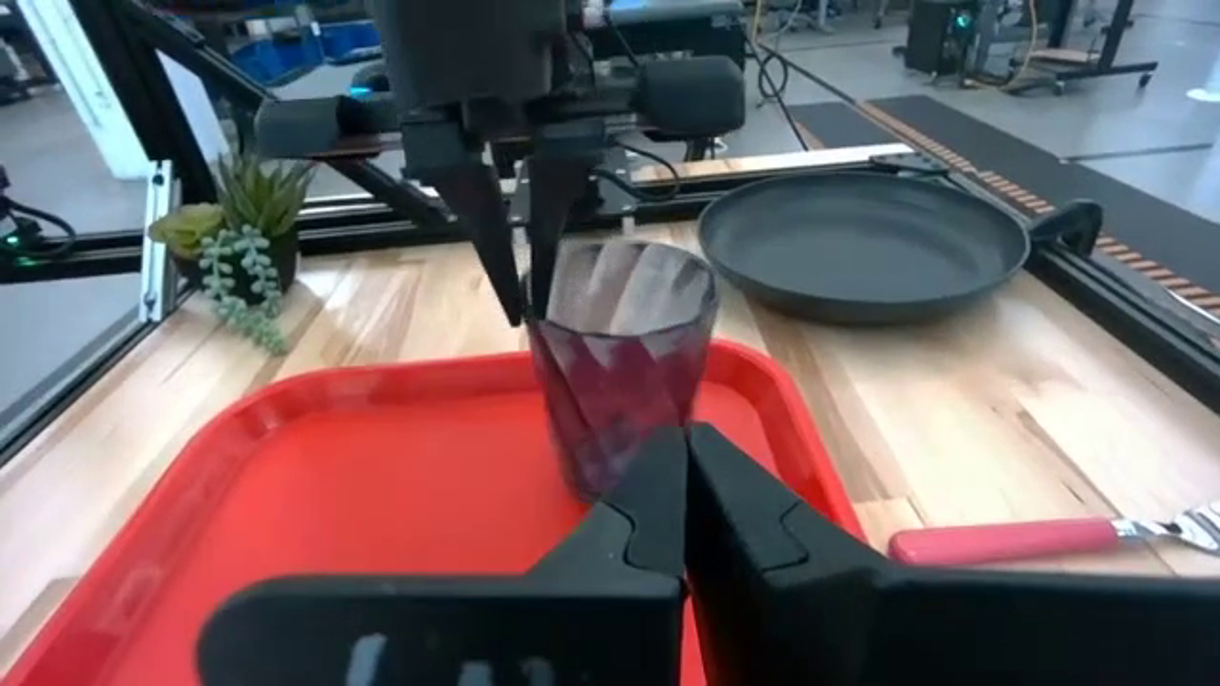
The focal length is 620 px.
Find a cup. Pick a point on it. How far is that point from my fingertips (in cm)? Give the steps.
Where the fingertips would meet: at (677, 454), depth ≈ 10.9 cm
Cup: at (620, 363), depth ≈ 24.6 cm
Ahead = object depth - fingertip depth = 24.6 - 10.9 = 13.7 cm
Right of the fingertips ≈ -0.9 cm
Down from the fingertips ≈ -1.3 cm
Distance = √(ahead² + right² + down²) = √(13.7² + (-0.9)² + (-1.3)²) = 13.8 cm
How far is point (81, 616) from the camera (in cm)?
26.2
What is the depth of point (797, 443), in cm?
32.5
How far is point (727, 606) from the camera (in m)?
0.073
